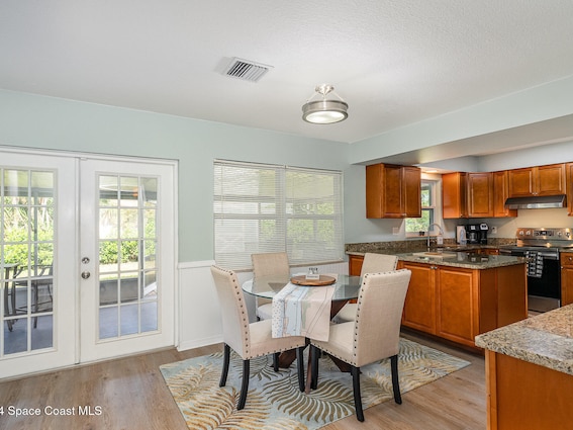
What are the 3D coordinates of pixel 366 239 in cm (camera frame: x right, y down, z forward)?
(118, 36, 499)

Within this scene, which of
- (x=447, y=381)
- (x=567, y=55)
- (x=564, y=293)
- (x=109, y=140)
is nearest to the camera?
(x=567, y=55)

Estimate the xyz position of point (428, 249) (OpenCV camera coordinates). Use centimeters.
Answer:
(216, 52, 508)

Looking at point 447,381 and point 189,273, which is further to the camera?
point 189,273

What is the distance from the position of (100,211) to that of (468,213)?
5.53 m

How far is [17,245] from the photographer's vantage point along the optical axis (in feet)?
9.80

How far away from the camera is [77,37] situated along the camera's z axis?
6.72 feet

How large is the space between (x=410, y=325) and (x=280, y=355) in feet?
5.77

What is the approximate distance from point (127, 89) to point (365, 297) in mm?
2525

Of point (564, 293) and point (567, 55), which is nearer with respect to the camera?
point (567, 55)

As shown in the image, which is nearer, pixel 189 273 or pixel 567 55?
pixel 567 55

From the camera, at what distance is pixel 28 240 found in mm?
3014

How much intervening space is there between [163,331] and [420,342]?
2.78 metres

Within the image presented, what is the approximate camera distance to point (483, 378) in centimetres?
279

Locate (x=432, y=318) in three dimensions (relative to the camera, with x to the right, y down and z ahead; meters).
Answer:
(1.59, 1.12, 3.66)

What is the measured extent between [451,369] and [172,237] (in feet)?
9.77

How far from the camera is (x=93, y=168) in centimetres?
328

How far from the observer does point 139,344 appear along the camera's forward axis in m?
3.46

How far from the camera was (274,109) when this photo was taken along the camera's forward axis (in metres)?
3.36

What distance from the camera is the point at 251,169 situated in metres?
4.06

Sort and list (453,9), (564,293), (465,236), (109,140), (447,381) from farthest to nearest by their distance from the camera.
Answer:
(465,236) > (564,293) > (109,140) > (447,381) > (453,9)

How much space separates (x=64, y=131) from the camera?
3093 millimetres

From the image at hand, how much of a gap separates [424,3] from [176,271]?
3156mm
